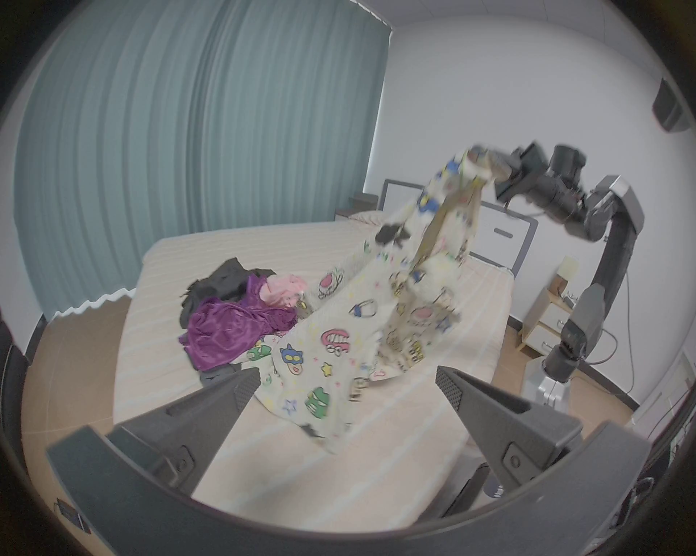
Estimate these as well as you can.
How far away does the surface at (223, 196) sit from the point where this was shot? 117.1 cm.
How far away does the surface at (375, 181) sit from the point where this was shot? 196.4 cm.
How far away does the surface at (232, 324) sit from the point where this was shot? 31.8 cm.
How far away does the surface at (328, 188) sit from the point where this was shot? 179.3 cm.
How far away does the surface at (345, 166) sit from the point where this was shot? 181.3 cm.
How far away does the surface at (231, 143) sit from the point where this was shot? 101.8 cm.
